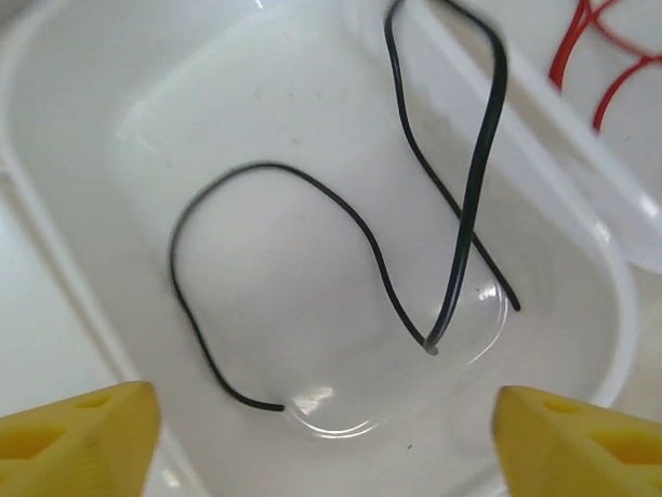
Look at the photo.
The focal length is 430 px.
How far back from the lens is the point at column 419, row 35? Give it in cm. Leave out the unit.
15.4

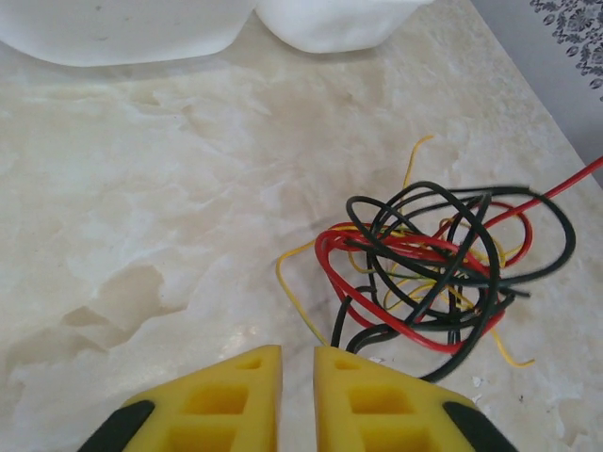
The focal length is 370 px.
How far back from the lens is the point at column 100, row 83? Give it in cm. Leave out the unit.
18.5

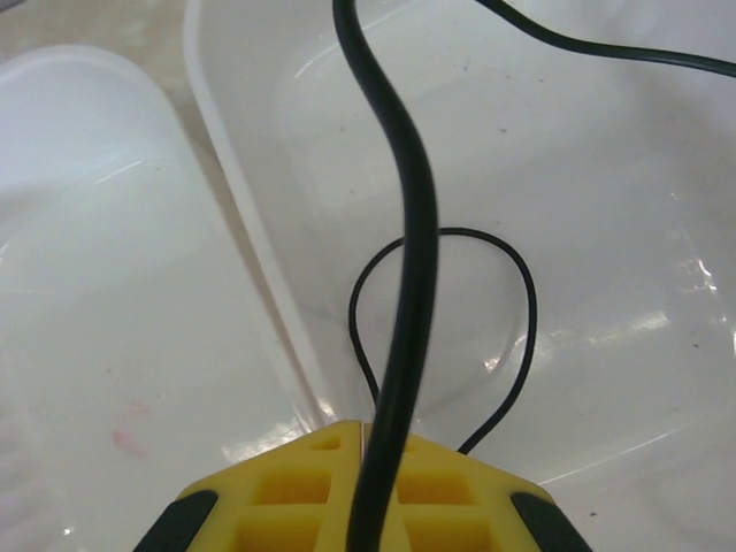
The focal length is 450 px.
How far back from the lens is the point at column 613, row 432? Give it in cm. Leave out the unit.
17.6

